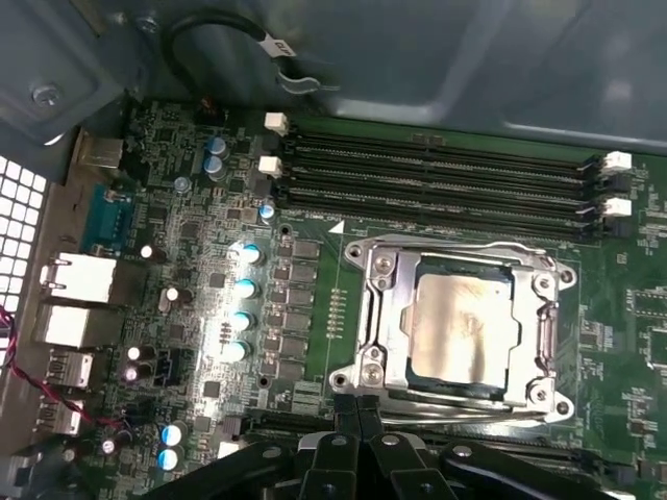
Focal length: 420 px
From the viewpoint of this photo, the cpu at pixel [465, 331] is 17.0 cm away.
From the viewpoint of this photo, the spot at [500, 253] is 18.1 cm away.
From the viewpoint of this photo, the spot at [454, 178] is 18.8 cm away.
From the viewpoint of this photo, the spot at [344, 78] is 17.3 cm away.
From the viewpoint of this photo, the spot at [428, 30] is 13.8 cm away.
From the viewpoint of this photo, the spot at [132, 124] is 18.9 cm away.
